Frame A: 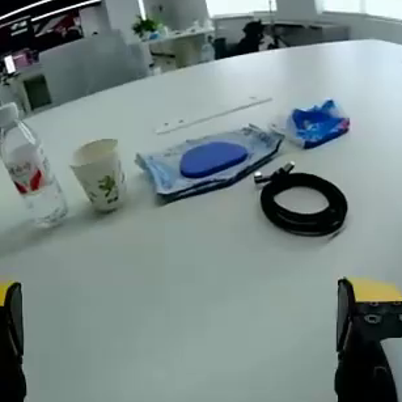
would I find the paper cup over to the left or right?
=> Left.
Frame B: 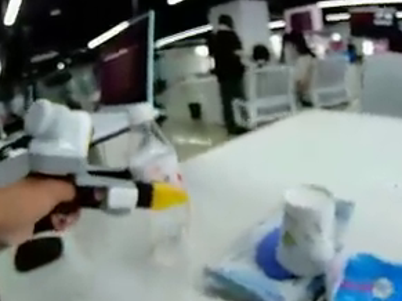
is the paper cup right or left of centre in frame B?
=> Right.
